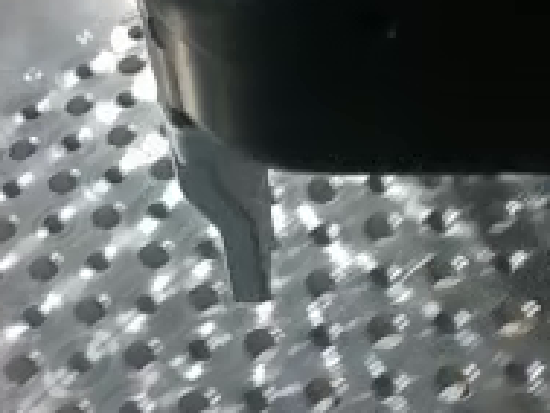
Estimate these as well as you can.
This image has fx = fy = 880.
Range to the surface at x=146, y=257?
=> 223 millimetres
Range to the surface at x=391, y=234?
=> 210 millimetres
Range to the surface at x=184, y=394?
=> 197 millimetres
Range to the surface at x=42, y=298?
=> 222 millimetres
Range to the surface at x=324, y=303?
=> 202 millimetres
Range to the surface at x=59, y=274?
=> 226 millimetres
